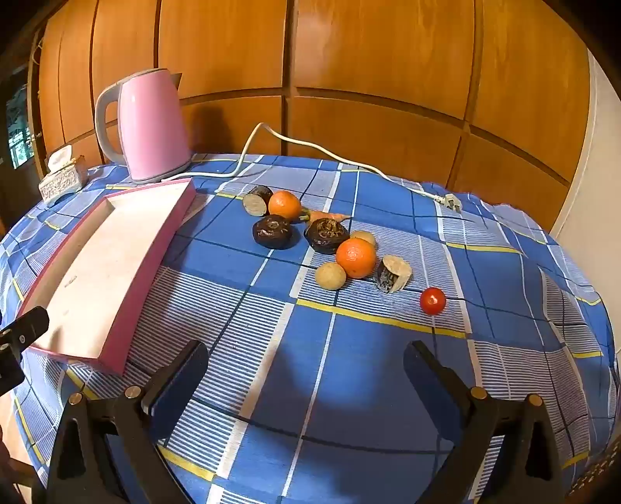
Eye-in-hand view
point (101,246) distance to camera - 9.4 inches
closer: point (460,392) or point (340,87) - point (460,392)
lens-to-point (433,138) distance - 15.5 inches
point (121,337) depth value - 5.4 inches
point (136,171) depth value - 14.4 inches
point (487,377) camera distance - 5.8 inches
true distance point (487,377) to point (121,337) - 11.9 inches
